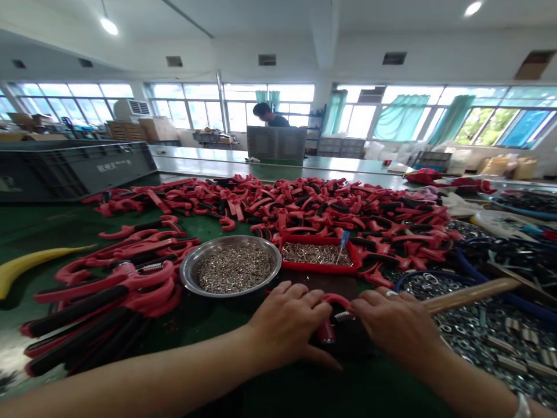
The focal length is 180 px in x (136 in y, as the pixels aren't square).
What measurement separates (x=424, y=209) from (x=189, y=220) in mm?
783

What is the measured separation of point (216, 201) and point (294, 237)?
15.36 inches

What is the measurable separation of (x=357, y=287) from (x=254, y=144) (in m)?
1.899

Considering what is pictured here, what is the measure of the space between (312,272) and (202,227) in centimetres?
37.4

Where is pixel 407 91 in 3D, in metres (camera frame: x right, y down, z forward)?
(3.161, -3.795, 4.283)

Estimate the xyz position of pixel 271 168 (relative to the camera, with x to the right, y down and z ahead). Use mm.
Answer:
(-56, -454, 1547)

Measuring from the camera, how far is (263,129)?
1.815m

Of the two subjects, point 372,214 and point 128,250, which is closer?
point 128,250

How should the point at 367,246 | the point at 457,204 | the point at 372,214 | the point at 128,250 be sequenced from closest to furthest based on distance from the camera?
the point at 128,250 < the point at 367,246 < the point at 372,214 < the point at 457,204

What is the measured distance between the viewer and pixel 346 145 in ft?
15.669

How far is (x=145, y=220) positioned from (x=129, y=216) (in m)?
0.087

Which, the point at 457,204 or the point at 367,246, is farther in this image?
the point at 457,204

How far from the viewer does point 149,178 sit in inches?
45.47

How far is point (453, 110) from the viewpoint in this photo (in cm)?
409.7

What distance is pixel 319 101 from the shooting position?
182.44 inches

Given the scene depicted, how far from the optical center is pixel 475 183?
953 mm

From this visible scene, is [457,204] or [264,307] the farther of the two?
[457,204]

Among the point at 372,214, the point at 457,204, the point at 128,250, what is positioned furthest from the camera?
the point at 457,204

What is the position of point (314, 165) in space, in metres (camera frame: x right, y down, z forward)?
(1.138, -1.798, 5.574)

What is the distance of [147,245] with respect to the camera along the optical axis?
42.1 centimetres

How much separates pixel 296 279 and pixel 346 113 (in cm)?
637.9

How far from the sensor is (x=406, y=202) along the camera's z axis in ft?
2.003

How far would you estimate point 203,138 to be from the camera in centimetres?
634.0
